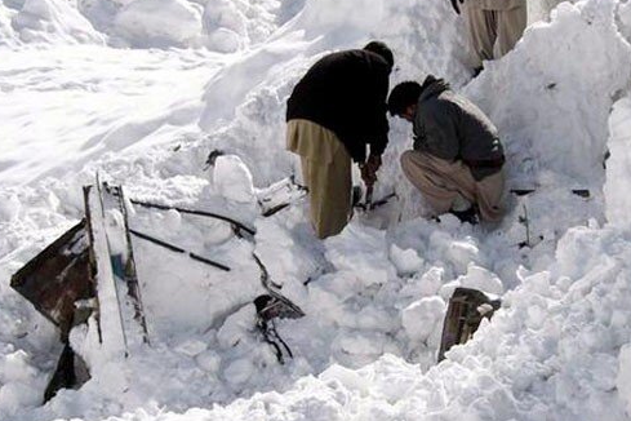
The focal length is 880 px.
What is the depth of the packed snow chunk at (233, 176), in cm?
524.6
